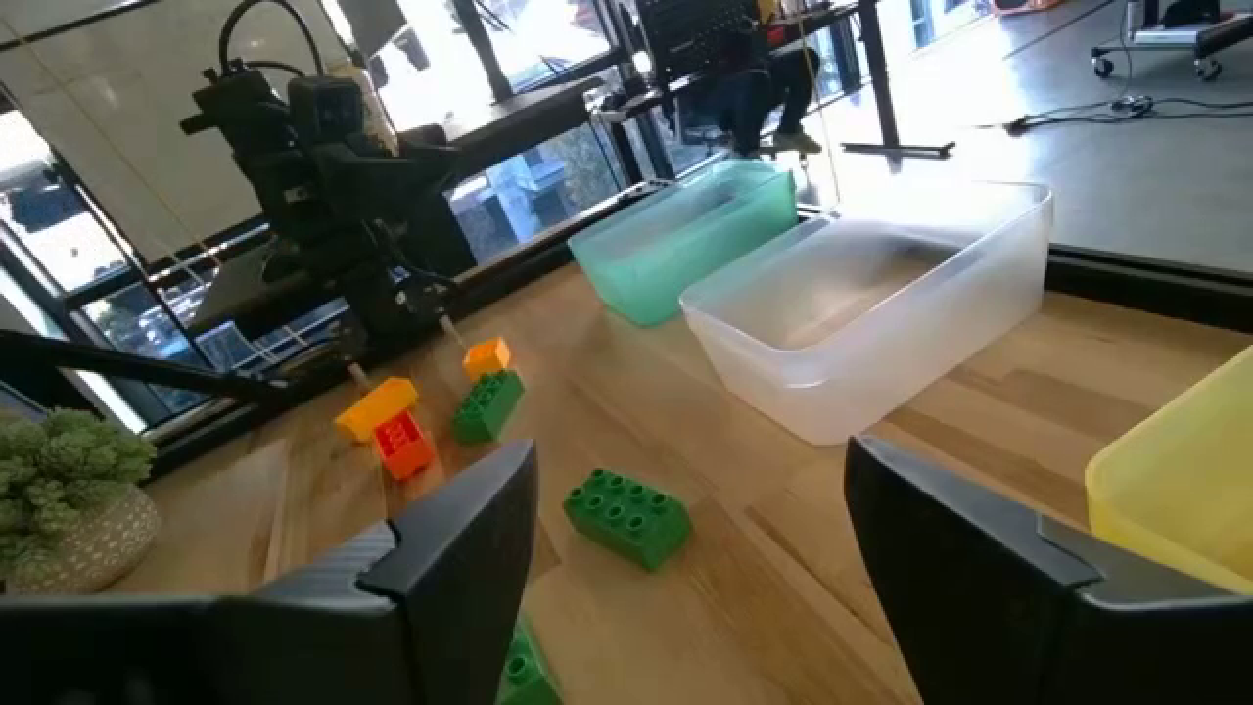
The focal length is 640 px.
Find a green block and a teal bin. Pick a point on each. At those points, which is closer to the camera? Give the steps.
Green block: pixel (623, 516), depth ≈ 31.3 cm
Teal bin: pixel (694, 234), depth ≈ 51.4 cm
Comparison: 31.3 < 51.4
Closer: green block
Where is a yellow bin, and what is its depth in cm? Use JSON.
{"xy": [1167, 480], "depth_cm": 19.7}
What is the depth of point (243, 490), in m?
0.55
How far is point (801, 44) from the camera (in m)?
2.57
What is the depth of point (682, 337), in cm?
49.4
